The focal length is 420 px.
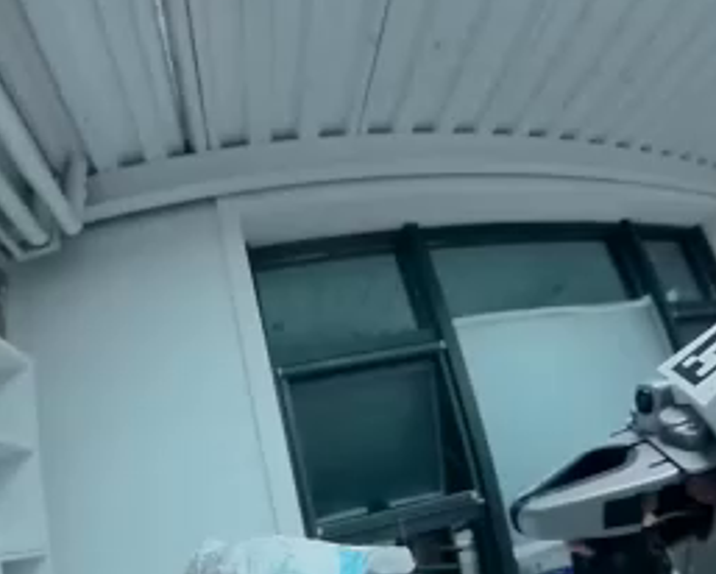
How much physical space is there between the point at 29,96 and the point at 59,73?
0.158 metres

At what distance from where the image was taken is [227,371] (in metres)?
1.679

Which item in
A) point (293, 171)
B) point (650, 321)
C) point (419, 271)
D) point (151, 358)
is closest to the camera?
point (151, 358)

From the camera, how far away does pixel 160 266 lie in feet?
6.164

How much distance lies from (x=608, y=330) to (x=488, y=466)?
1.393 m

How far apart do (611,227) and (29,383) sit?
3749 mm

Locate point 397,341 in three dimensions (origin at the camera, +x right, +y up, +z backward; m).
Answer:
(0.203, -0.272, -2.205)

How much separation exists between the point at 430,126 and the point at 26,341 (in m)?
2.357

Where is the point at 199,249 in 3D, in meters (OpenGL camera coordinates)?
(-0.736, 0.204, -1.971)

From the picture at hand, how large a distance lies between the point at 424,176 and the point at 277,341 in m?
1.192

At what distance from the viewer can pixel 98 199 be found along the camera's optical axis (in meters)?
1.880

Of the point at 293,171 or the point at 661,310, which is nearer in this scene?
the point at 293,171

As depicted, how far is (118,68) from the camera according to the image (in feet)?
5.244

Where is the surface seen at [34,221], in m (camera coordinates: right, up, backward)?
(-1.308, 0.366, -1.524)

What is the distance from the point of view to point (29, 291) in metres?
1.670

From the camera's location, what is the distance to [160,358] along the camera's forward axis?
1.638 m

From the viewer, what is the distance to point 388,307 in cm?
244.7

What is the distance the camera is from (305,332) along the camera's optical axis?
2.246 meters

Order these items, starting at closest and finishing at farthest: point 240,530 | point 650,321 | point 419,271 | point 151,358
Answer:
1. point 240,530
2. point 151,358
3. point 419,271
4. point 650,321

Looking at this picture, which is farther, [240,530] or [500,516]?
[500,516]

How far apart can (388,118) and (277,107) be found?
604mm

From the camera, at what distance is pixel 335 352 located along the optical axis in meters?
2.079
